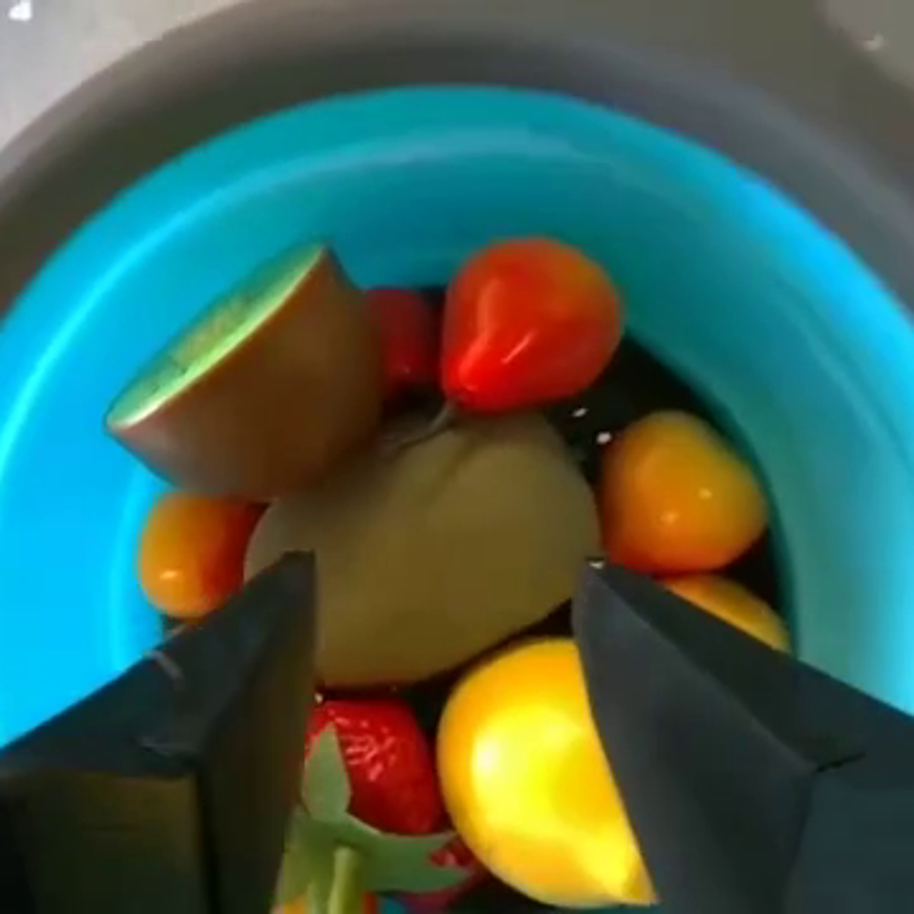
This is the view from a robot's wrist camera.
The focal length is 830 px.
**Which way is the halved kiwi from the gripper, left or right?**
Left.

**Which way is the orange fruit at (199, 524) from the gripper, left or right?**
Left.

**How far ahead of the fingertips, in the direction they point, is the halved kiwi in inches? Roughly is fine.**
1 inch.

